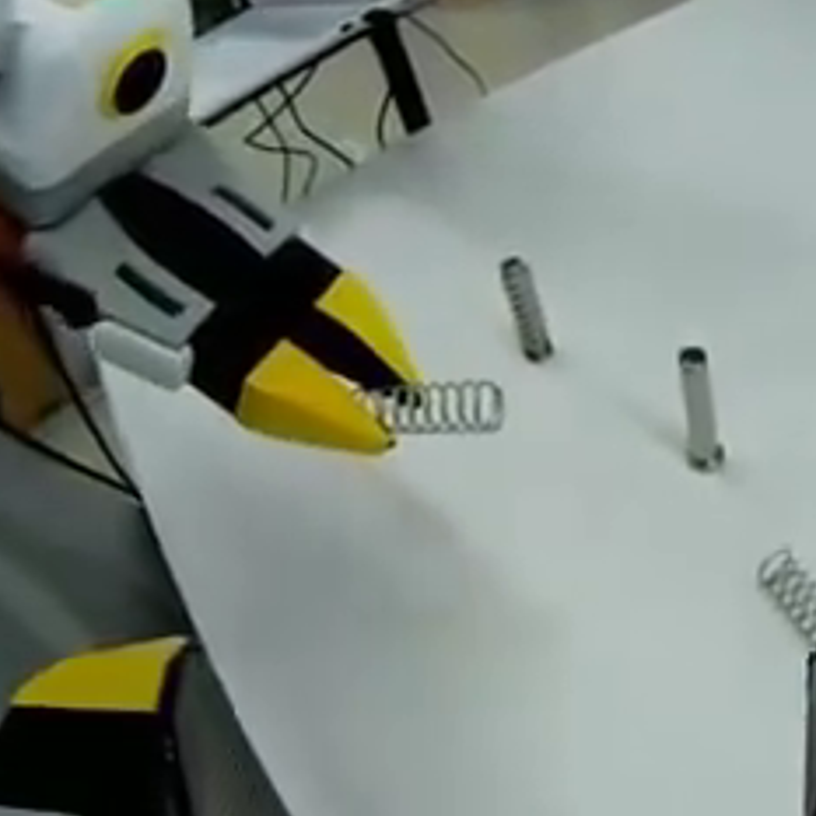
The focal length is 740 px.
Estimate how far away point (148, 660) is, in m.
0.096
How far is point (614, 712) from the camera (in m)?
0.226
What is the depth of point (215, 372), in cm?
21.0
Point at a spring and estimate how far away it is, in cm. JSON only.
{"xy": [432, 408], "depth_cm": 22.8}
